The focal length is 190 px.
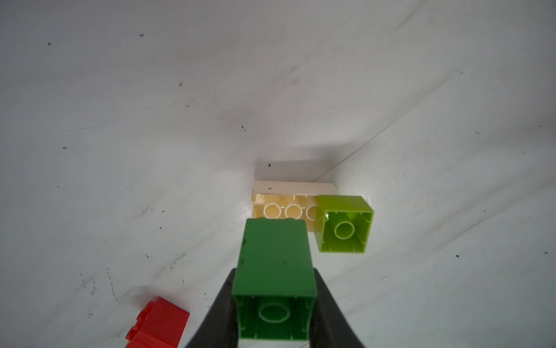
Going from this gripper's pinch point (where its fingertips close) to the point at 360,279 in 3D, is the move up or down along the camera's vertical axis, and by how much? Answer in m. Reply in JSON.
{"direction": "down", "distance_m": 0.052}

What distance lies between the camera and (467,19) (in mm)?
122

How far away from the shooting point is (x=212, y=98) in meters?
0.137

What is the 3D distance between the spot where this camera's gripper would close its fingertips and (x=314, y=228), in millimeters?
56

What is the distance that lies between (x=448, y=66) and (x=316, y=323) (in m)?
0.166

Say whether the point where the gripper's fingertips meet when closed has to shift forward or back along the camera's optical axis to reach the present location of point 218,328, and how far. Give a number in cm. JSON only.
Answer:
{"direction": "back", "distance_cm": 3.3}

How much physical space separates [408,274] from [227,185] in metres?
0.194

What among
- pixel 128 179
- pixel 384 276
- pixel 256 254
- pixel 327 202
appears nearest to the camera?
pixel 256 254

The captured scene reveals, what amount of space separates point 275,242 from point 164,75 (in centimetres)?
12.4

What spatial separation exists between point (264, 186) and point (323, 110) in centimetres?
6.7

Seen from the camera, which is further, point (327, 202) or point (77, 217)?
point (77, 217)

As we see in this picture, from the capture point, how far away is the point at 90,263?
186 millimetres

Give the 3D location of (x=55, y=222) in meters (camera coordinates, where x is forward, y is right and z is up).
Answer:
(0.170, -0.193, -0.043)

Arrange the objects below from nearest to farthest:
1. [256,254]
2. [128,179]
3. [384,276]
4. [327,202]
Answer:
[256,254] → [327,202] → [128,179] → [384,276]

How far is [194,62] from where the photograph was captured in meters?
0.129

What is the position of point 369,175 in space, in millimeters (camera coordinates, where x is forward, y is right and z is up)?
(157, 76, -4)

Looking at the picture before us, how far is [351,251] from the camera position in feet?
0.428

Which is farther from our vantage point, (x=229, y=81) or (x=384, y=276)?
(x=384, y=276)

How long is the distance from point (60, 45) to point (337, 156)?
0.200 meters

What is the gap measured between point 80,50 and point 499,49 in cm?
27.4

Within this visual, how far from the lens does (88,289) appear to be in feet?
0.649

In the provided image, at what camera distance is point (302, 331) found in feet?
0.266

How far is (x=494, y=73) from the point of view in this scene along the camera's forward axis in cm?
13.3

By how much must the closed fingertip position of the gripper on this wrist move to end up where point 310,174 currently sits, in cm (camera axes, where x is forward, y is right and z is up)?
(6.1, 2.8, 4.7)

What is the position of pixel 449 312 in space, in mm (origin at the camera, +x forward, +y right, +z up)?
(213, 191, -146)

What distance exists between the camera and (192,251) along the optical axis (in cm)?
18.2

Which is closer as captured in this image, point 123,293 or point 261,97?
point 261,97
